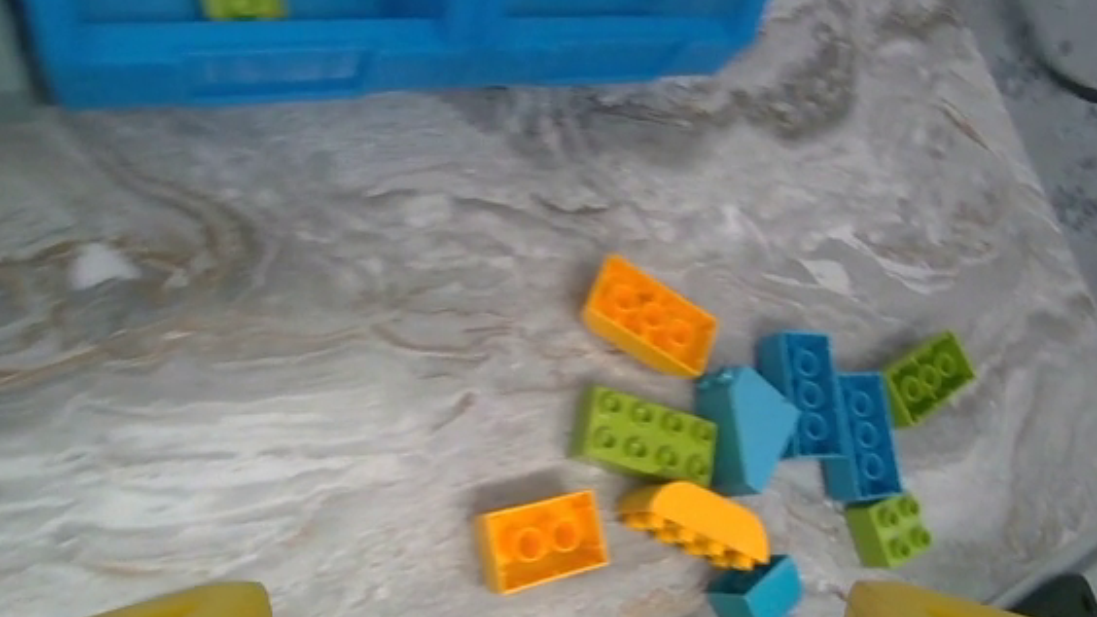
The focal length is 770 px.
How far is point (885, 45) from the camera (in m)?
0.508
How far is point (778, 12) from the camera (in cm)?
47.4
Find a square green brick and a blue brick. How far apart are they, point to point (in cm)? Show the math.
Square green brick: at (889, 532), depth ≈ 38.3 cm
Blue brick: at (755, 419), depth ≈ 35.1 cm
Gap across the image ≈ 9.8 cm
Depth gap = 38.3 − 35.1 = 3.2 cm
Straight-line distance = √(gap across the image² + depth gap²) = √(9.8² + 3.2²) = 10.3 cm
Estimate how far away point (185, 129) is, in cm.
31.3
